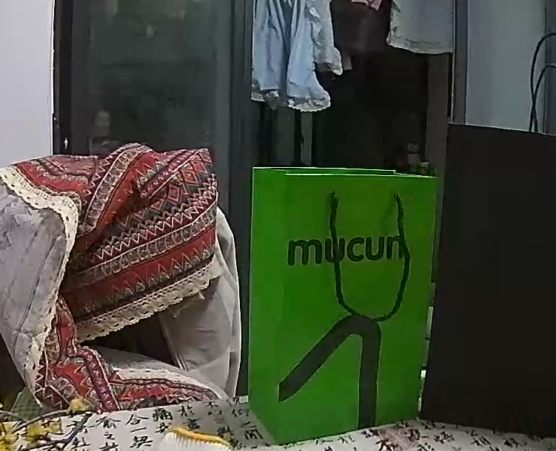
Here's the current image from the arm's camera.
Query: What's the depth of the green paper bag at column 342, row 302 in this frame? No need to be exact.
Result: Its depth is about 53 cm.
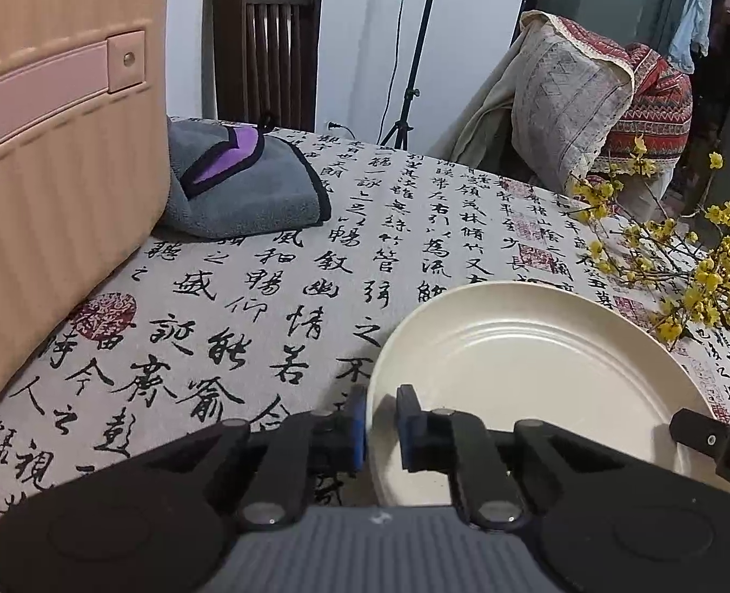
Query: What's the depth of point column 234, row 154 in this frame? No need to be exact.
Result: Its depth is about 31 cm.
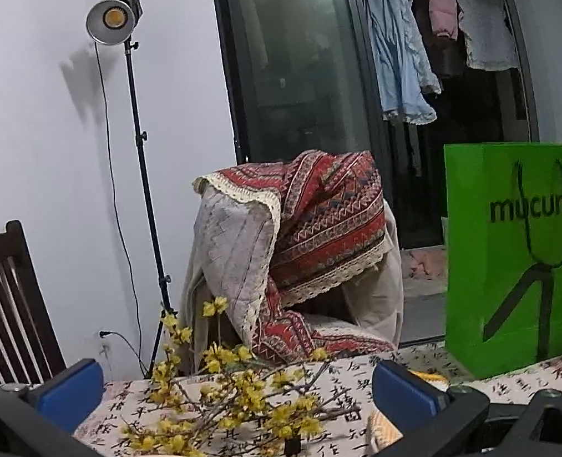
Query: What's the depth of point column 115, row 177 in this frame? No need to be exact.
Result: Its depth is about 160 cm.
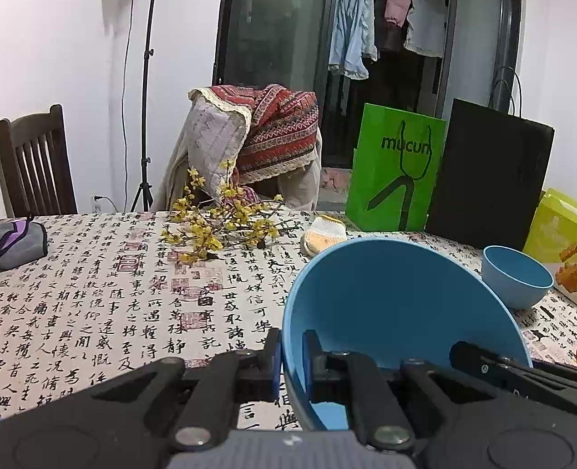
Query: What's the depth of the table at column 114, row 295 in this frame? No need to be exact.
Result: Its depth is about 44 cm.
